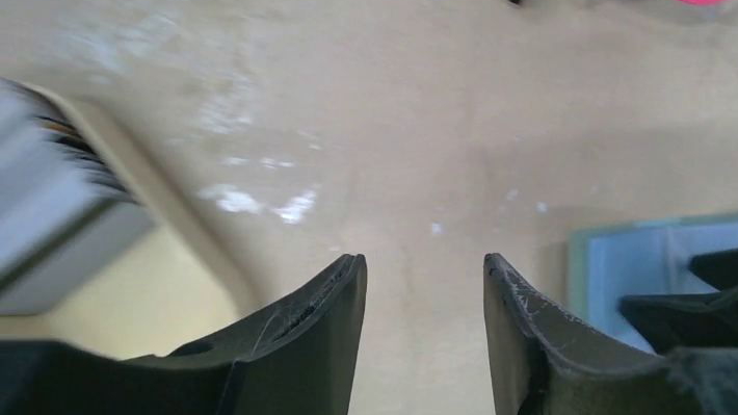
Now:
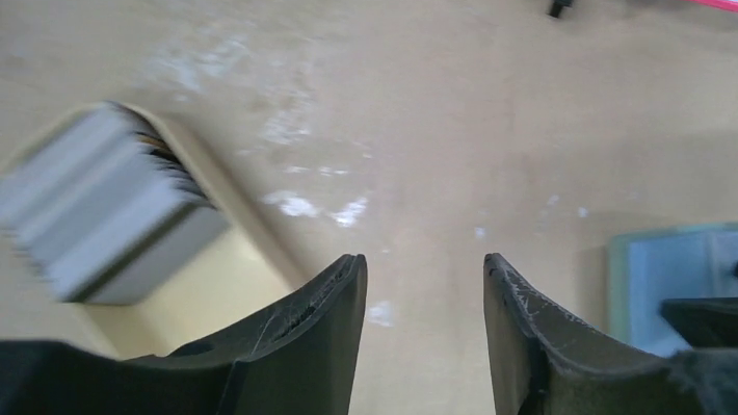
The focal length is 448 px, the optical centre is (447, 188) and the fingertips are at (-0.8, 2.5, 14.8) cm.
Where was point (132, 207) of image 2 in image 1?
[35, 202]
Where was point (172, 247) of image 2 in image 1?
[87, 248]
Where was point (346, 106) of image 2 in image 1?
[291, 92]
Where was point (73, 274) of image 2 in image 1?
out of view
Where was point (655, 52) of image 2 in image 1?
[615, 43]
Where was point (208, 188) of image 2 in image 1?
[129, 182]
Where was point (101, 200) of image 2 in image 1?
out of view
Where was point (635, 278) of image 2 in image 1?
[594, 274]
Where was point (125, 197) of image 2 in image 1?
[25, 191]
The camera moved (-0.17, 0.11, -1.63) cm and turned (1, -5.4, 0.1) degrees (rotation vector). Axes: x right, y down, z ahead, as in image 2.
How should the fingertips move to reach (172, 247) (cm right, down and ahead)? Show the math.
Match in image 1: (87, 248)
Lens distortion: small
Without the rotation = (87, 248) rotated by (-1, 5.4, -0.1) degrees = (151, 252)
Disparity in x = 151 - 172 = -21 px
Pixels from centre = 151 - 447 = -296 px
Depth = (focal length · move right - pixels from centre · move ahead) / disparity = (448 · (-0.17) - (-296) · (-1.63)) / (-21) = (-76.16 - 482.48) / (-21) = -558.64 / (-21) = 26.6 cm
Right of the camera ≈ -16.5 cm
Down from the camera ≈ 3.5 cm
Offset = (right, down, depth) - fingertips = (-16.5, 3.5, 26.6) - (-0.8, 2.5, 14.8) = (-15.7, 1.0, 11.8) cm
Would closing now pinch that exact spot? no
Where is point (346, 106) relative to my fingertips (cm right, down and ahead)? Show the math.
Match in image 1: (291, 92)
Lens distortion: small
Without the rotation = (291, 92) rotated by (-1, 5.4, -0.1) degrees = (337, 103)
Disparity in x = 337 - 346 = -9 px, too small to triangulate
Depth by eye ≈ 29.9 cm
Right of the camera = (x - centre x) · depth / focal length = (346 - 447) · 29.9 / 448 = -6.7 cm
Down from the camera = (y - centre y) · depth / focal length = (106 - 188) · 29.9 / 448 = -5.5 cm
Offset = (right, down, depth) - fingertips = (-6.7, -5.5, 29.9) - (-0.8, 2.5, 14.8) = (-5.9, -8.0, 15.1) cm
Would closing now pinch that exact spot? no
